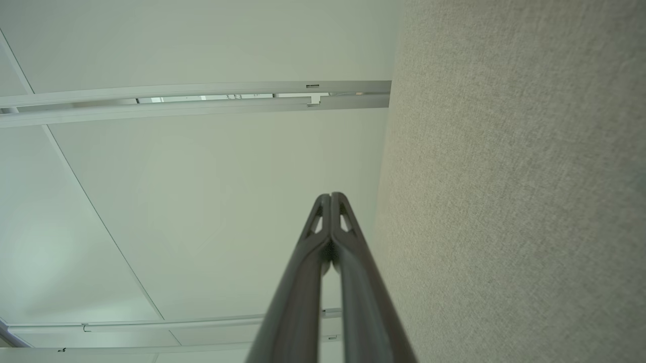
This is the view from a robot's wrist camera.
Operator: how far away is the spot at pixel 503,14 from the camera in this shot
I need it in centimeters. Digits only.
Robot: 15.6
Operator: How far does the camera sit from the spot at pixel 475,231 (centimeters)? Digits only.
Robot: 19.4
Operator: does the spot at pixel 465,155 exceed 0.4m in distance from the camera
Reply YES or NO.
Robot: NO
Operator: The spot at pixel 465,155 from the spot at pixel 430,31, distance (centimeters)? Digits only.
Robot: 14.2
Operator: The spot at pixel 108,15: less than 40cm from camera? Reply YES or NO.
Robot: NO
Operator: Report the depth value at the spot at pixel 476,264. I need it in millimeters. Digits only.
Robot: 196
